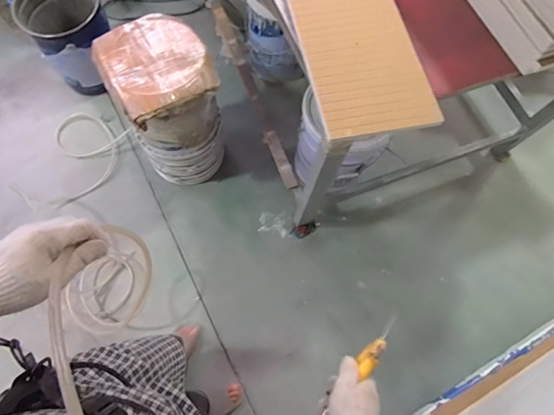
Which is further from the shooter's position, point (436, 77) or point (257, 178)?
point (257, 178)

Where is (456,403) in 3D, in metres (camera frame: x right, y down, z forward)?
(0.504, 0.556, 1.090)

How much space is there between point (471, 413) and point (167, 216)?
1.10 metres

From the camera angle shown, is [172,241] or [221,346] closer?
[221,346]

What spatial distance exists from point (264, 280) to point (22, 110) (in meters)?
1.16

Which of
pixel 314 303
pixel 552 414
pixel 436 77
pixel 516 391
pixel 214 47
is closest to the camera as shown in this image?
pixel 436 77

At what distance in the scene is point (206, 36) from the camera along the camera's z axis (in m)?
1.65

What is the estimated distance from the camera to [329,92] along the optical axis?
708 mm

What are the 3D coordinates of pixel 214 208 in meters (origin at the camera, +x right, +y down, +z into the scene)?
(-0.236, 0.003, 1.357)

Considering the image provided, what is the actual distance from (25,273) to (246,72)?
3.532 feet

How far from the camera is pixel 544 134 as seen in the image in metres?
1.67

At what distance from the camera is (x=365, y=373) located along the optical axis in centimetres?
56.6

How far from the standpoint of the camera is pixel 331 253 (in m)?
1.31

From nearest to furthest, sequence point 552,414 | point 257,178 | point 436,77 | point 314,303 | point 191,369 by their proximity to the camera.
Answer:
point 436,77
point 552,414
point 191,369
point 314,303
point 257,178

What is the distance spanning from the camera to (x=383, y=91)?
28.38 inches

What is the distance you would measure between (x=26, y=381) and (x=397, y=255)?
1.13m

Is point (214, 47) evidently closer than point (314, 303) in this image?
No

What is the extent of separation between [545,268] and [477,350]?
353 millimetres

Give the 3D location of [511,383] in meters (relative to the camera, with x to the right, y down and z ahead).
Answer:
(0.626, 0.476, 1.045)

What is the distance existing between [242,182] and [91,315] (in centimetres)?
68.2

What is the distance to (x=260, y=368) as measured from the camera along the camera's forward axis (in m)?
1.19

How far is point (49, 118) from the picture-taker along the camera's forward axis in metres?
1.42

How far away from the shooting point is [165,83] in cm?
92.4
